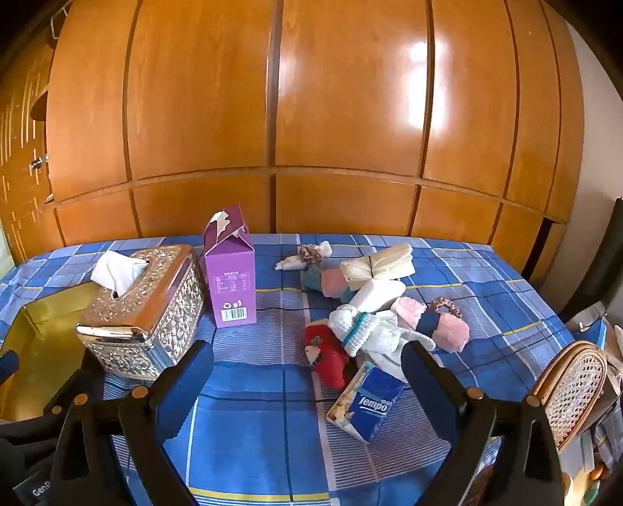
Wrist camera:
Compared with the embossed silver box at pixel (139, 332), the purple box at pixel (228, 246) is, in distance from the camera, farther.
Vertical direction of the purple box at pixel (228, 246) from the embossed silver box at pixel (139, 332) in the frame: up
